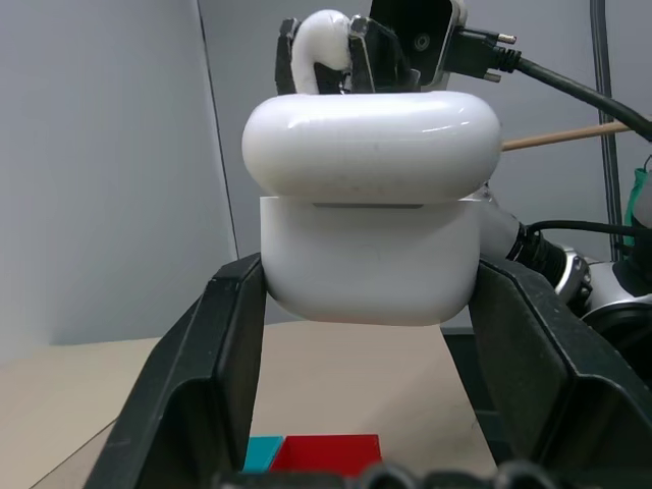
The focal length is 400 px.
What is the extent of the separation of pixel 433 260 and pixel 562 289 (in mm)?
254

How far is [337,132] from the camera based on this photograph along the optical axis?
0.069m

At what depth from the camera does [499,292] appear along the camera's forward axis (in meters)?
0.079

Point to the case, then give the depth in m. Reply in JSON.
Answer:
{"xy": [371, 205], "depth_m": 0.082}

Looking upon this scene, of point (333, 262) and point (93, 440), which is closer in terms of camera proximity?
point (333, 262)

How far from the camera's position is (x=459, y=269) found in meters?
0.084

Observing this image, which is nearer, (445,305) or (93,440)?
(445,305)

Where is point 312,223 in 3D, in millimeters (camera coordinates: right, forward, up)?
(-3, 86, 5)

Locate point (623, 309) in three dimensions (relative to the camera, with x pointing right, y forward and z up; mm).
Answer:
(210, 280, -45)

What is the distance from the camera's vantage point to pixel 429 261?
85 mm

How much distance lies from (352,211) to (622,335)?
11.39 inches

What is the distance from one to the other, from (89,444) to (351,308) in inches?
17.26

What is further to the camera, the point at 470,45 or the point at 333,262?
the point at 470,45

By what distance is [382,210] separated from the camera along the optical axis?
84 millimetres

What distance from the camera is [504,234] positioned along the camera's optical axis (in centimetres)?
29.3

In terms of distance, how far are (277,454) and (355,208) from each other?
24.9 centimetres

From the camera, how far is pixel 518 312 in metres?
0.071

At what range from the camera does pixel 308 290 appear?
3.49 inches
